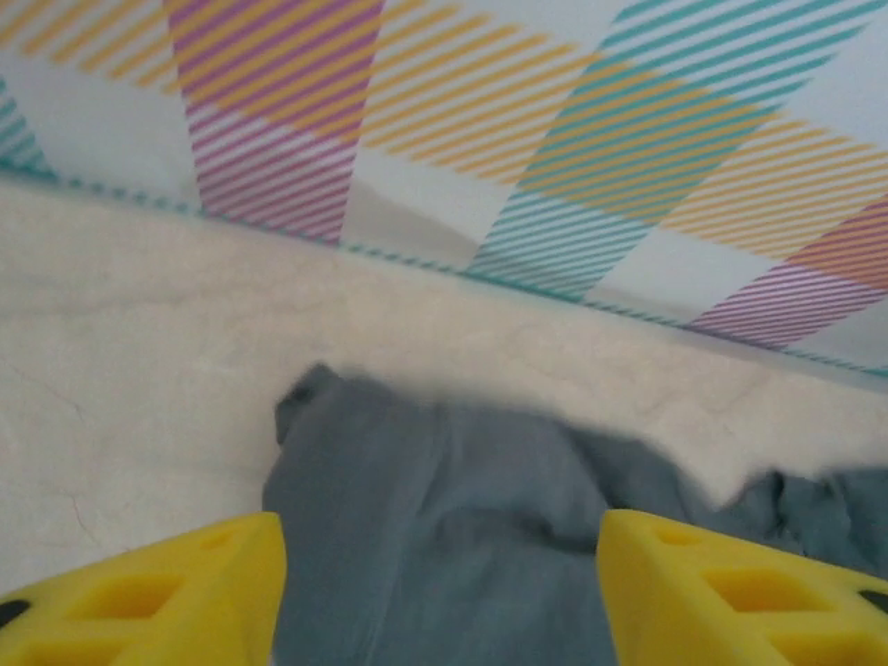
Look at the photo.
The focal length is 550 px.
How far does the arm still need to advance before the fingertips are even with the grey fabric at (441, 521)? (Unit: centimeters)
13.6 centimeters
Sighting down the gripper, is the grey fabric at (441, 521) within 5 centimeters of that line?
no
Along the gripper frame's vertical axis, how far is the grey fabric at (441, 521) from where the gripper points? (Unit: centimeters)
down: 13.1 centimeters
